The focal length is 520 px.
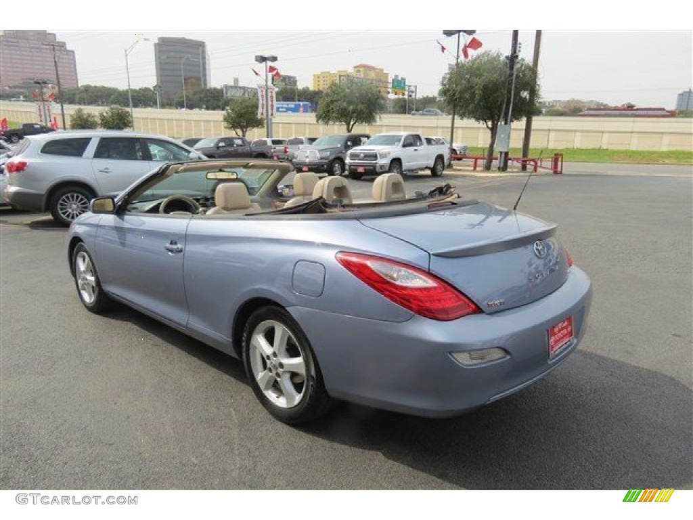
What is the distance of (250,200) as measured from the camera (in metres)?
4.40

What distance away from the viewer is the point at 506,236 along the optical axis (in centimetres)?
280

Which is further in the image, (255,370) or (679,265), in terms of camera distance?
(679,265)

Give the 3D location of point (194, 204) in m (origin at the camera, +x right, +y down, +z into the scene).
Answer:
(-1.24, -0.45, 4.25)

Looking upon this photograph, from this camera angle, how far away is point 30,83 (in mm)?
78688

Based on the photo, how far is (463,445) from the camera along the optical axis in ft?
9.29

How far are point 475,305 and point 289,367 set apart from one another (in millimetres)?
1094

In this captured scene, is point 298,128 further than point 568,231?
Yes

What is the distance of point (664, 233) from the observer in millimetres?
9031

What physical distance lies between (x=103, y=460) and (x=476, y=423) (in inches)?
81.5

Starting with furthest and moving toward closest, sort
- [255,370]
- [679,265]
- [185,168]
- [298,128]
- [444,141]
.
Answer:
1. [298,128]
2. [444,141]
3. [679,265]
4. [185,168]
5. [255,370]

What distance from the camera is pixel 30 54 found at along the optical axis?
210 ft

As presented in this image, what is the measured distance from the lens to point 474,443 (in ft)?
9.33

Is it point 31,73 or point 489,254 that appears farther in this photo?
point 31,73

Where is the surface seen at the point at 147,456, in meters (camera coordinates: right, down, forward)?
(-1.06, 1.04, 2.76)

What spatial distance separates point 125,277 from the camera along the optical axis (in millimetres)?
4246

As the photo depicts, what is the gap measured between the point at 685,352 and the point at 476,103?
22.9m

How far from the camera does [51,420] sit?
10.2 feet

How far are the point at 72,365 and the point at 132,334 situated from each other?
63 cm

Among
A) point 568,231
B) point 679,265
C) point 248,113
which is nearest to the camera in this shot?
point 679,265

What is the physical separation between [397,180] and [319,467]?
213 cm

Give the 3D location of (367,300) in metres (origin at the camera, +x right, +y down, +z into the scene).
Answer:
(0.10, 0.19, 2.43)

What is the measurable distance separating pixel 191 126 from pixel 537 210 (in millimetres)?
72017
